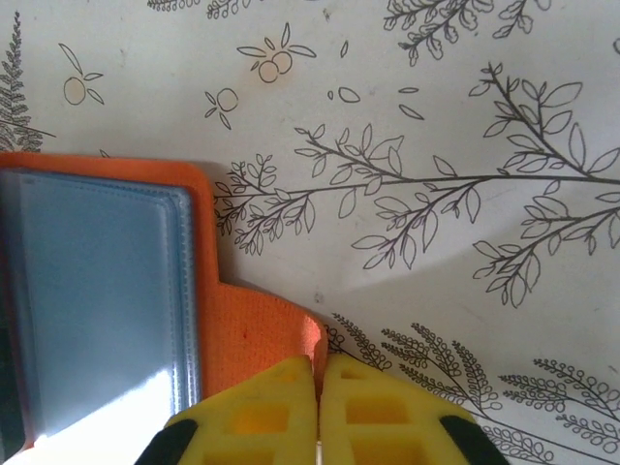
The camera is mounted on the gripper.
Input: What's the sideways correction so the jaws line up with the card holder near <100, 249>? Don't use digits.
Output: Six centimetres left.
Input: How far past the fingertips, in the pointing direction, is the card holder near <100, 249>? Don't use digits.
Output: Two centimetres.
